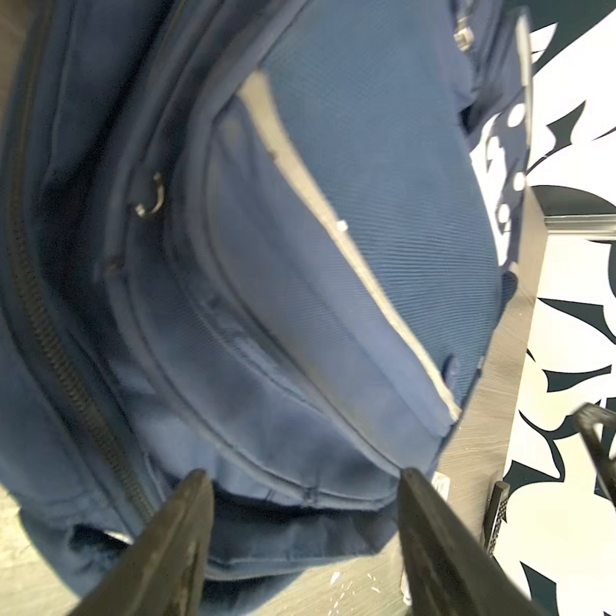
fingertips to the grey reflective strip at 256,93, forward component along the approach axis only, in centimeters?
4.9 centimeters
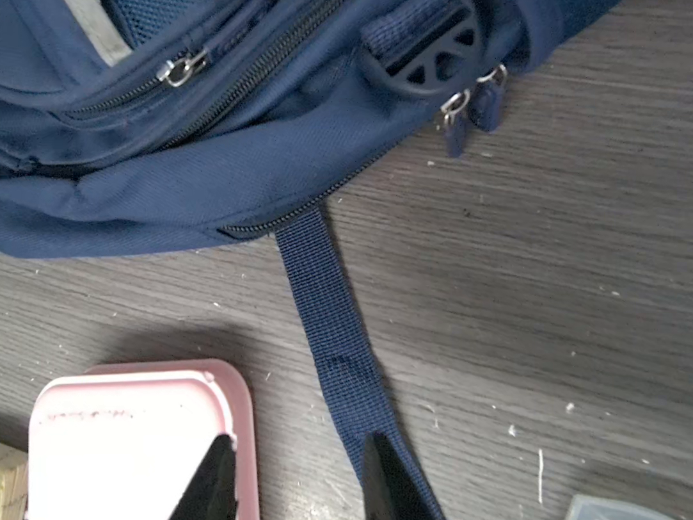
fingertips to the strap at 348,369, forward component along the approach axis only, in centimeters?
6.4 centimeters
